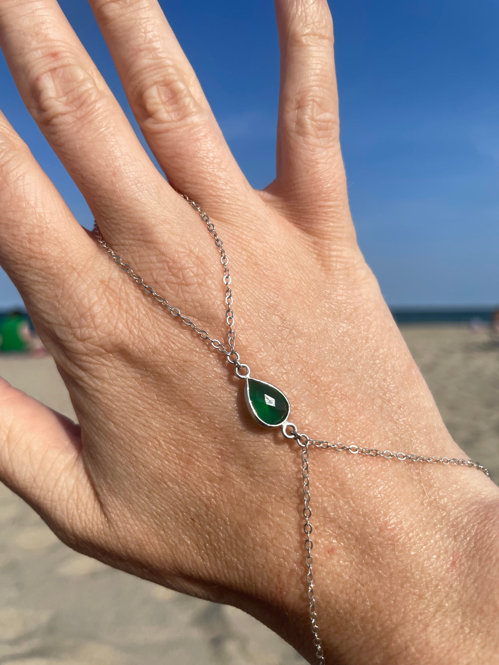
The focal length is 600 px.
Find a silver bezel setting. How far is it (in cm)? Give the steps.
Position in the image: (252, 408)
Opposite edges: (245, 377), (281, 426)
Size in pixels = √((281 − 245)² + (426 − 377)²) = 61 px
Actual size ≈ 1.4 cm
Distance from the camera = focal length × actual size ÷ size in pixels = 600 × 1.4 ÷ 61 = 13.8 cm
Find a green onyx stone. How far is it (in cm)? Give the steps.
Position in the image: (266, 403)
Opposite edges: (246, 379), (282, 422)
Size in pixels = √((282 − 246)² + (422 − 379)²) = 56 px
Actual size ≈ 1.4 cm
Distance from the camera = focal length × actual size ÷ size in pixels = 600 × 1.4 ÷ 56 = 15.0 cm
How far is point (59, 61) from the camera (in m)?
0.16
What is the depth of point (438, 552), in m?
0.14
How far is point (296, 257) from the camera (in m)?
0.17
